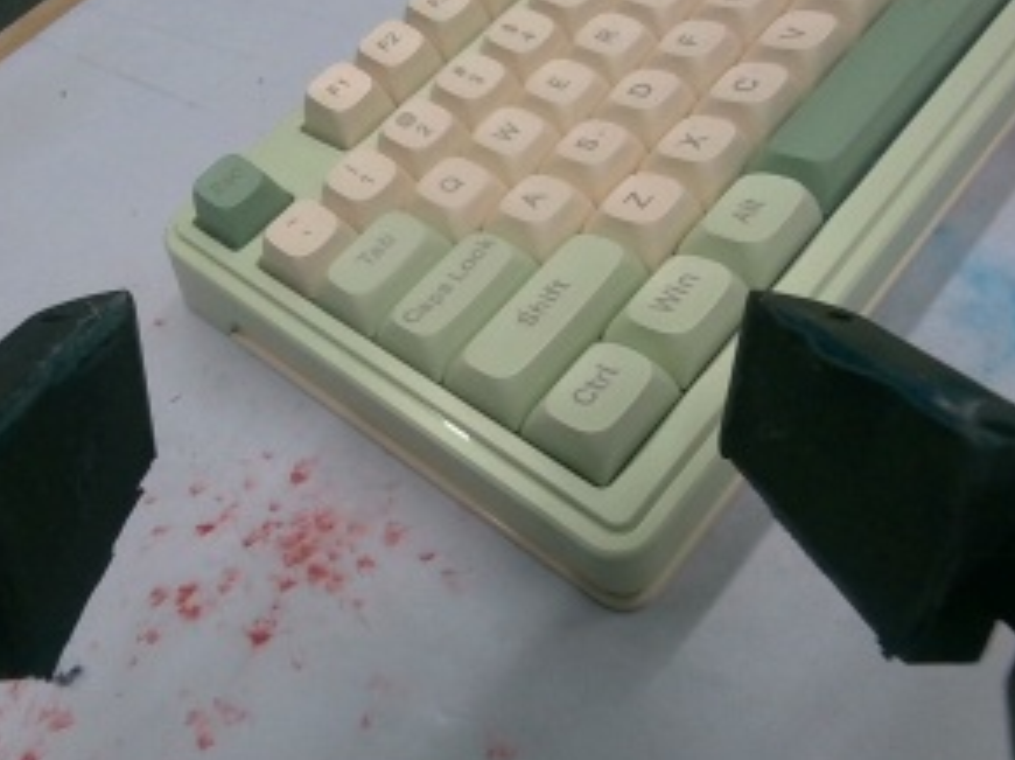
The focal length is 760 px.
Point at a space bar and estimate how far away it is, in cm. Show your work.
Pixel: (824, 148)
Opposite edges: (861, 41), (926, 95)
Size in the image = √((926 - 861)² + (95 - 41)²) = 85 px
True size ≈ 1.7 cm
Depth = focal length × true size / size in the image = 760 × 1.7 / 85 = 15.2 cm
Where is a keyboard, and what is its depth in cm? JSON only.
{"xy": [614, 145], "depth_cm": 15.8}
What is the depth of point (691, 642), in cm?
12.7
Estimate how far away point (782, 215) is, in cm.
13.6
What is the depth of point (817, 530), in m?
0.086
